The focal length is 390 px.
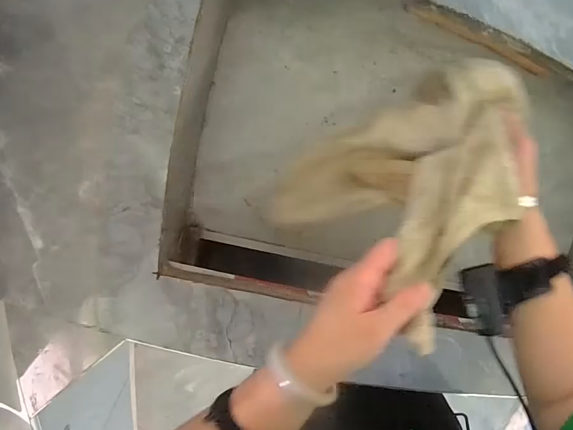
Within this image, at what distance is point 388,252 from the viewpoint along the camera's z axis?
0.914 ft

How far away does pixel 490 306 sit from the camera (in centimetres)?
32.0

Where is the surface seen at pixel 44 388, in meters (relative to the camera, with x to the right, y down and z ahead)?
(-0.386, 0.254, 0.479)

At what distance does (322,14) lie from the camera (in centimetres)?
50.6

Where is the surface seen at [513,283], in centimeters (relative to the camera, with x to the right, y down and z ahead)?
(21.0, 6.0, 31.4)

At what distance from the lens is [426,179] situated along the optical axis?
0.329 metres

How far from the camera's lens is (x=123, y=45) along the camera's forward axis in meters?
0.373

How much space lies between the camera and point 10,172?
40.4 cm

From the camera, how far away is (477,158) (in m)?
0.300

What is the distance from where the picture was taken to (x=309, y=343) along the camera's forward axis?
25.8cm

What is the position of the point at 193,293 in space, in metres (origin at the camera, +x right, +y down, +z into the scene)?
(-0.109, 0.089, 0.440)

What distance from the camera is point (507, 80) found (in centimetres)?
35.6
